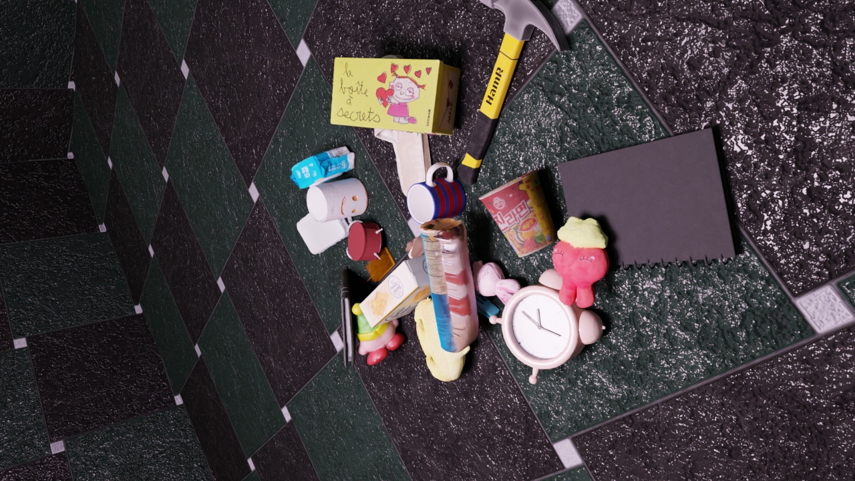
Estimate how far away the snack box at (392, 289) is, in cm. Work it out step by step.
Endpoints: (362, 312), (423, 258)
True span ~ 16.1 cm
Span in pixels = sqrt((423 - 362)**2 + (312 - 258)**2) = 81 px
Focal length ~ 610 px
Distance from the camera = focal length * true span / span in pixels = 610 * 16.1 / 81 = 121.2 cm
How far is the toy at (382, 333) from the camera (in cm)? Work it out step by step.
Endpoints: (355, 303), (372, 365)
True span ~ 13.7 cm
Span in pixels = sqrt((372 - 355)**2 + (365 - 303)**2) = 64 px
Distance from the camera = focal length * true span / span in pixels = 610 * 13.7 / 64 = 130.6 cm
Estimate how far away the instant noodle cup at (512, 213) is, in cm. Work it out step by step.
Endpoints: (508, 182), (541, 249)
True span ~ 11.6 cm
Span in pixels = sqrt((541 - 508)**2 + (249 - 182)**2) = 75 px
Distance from the camera = focal length * true span / span in pixels = 610 * 11.6 / 75 = 94.3 cm
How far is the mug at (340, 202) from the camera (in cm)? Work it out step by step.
Endpoints: (307, 206), (367, 194)
True span ~ 13.2 cm
Span in pixels = sqrt((367 - 307)**2 + (206 - 194)**2) = 61 px
Distance from the camera = focal length * true span / span in pixels = 610 * 13.2 / 61 = 132.0 cm
